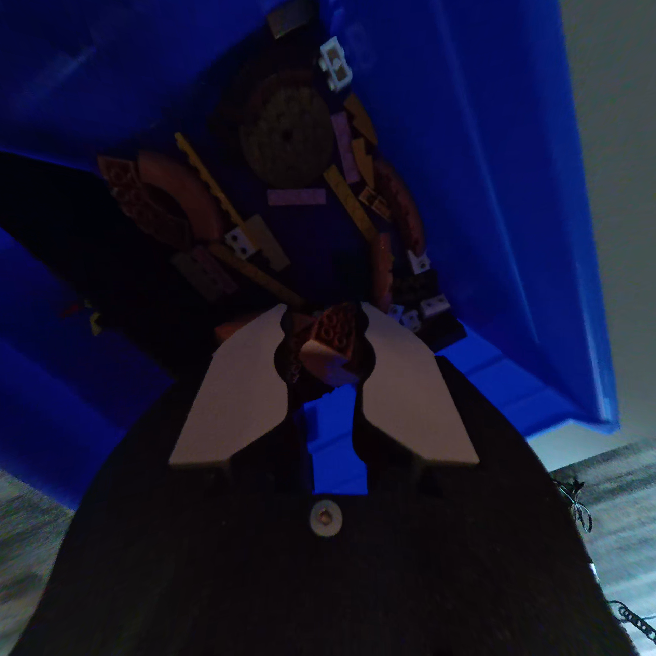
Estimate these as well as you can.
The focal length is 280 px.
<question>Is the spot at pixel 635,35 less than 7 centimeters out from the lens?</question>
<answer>Nope</answer>
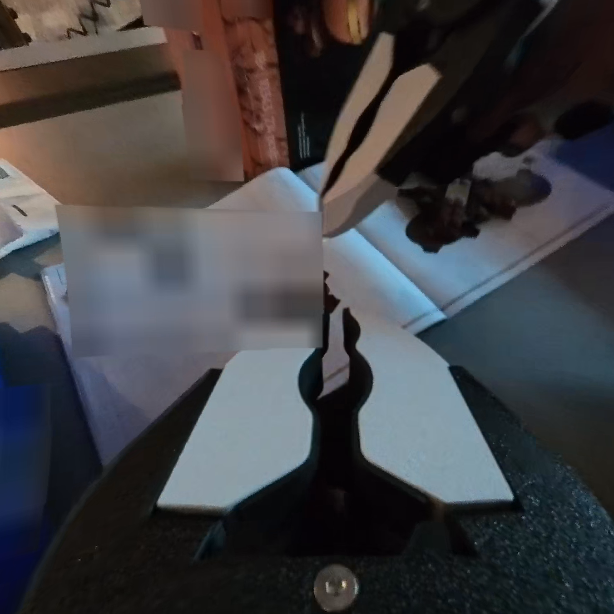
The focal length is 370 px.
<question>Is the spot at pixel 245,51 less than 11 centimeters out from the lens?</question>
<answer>Nope</answer>
